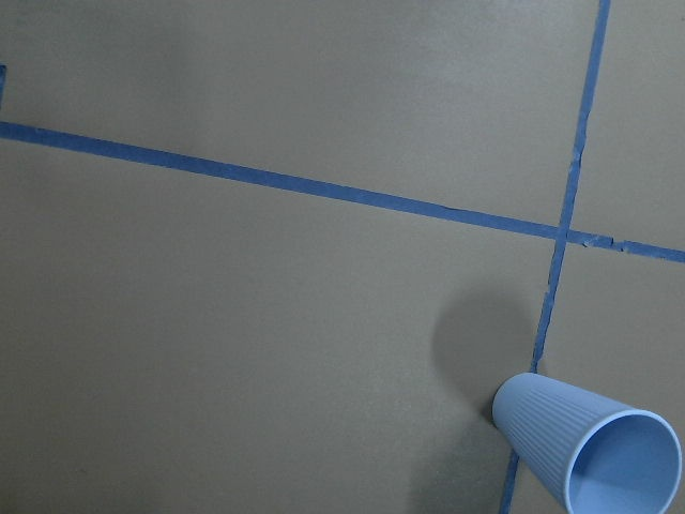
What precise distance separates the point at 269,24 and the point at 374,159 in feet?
0.367

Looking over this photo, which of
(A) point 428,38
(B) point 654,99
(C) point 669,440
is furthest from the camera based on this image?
(B) point 654,99

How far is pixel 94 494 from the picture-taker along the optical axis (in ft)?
1.094

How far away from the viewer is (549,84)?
0.375 meters

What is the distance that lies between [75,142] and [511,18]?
1.022 ft

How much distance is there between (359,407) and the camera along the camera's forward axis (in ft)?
1.209

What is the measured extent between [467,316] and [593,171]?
0.152 m

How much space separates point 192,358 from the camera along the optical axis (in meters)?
0.338

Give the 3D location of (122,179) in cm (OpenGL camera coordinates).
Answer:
(-14.0, 5.1, -31.7)

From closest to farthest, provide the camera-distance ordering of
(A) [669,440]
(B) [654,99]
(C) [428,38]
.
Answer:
(A) [669,440] < (C) [428,38] < (B) [654,99]

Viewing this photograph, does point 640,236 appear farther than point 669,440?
Yes

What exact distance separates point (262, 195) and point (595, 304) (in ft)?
0.917

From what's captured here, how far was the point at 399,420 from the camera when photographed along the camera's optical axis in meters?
0.377

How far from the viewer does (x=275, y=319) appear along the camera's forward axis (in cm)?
34.8

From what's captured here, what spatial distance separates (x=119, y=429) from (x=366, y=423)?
0.563 ft

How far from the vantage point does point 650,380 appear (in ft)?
1.391

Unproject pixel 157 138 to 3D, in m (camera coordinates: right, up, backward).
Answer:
(-0.119, 0.078, -0.319)

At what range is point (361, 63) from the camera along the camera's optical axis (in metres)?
0.342

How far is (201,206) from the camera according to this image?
1.080 feet

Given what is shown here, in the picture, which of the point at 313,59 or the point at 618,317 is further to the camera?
the point at 618,317

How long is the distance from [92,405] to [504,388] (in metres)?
0.296

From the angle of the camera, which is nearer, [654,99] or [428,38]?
[428,38]

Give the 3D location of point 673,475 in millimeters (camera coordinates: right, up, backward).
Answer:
(204, -133, -304)
